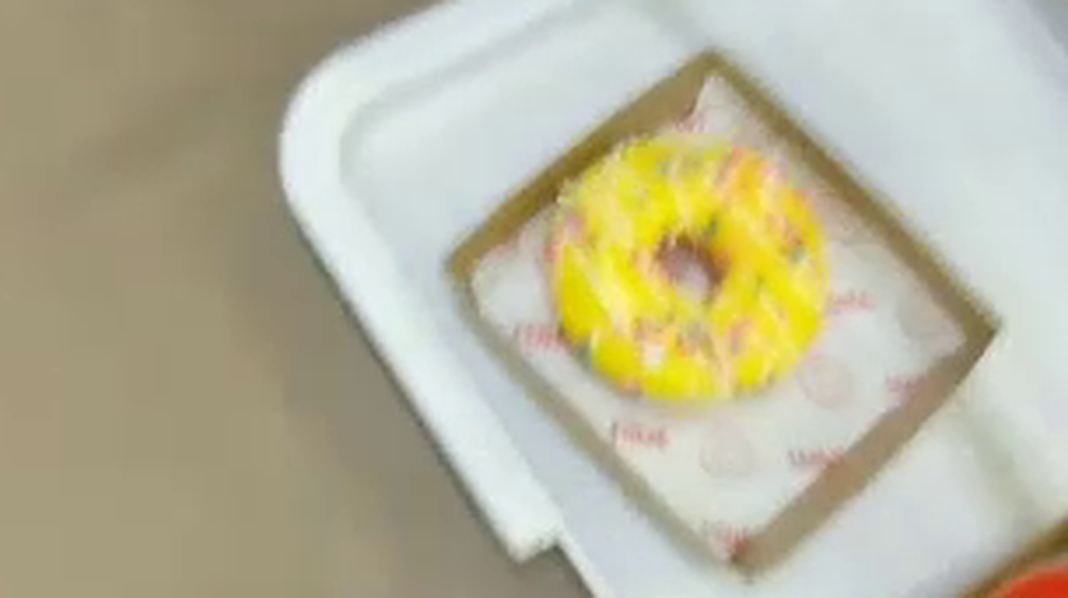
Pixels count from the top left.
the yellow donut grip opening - 92 mm.
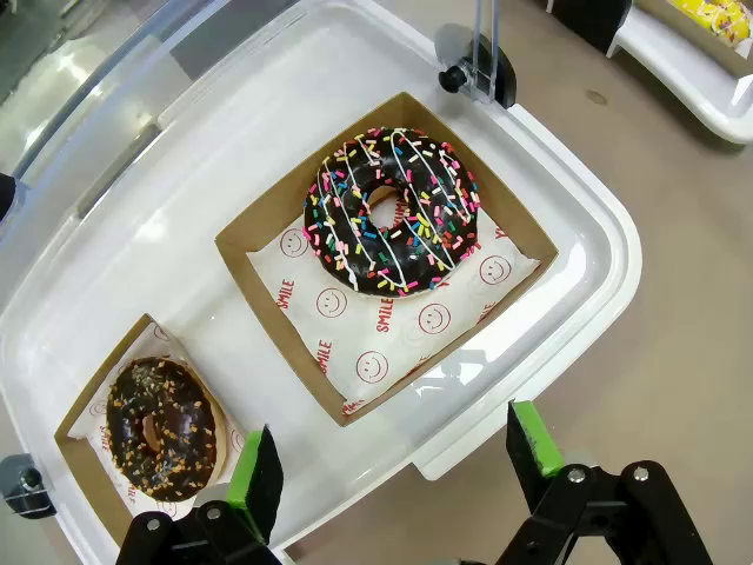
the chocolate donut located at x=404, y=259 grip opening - 90 mm.
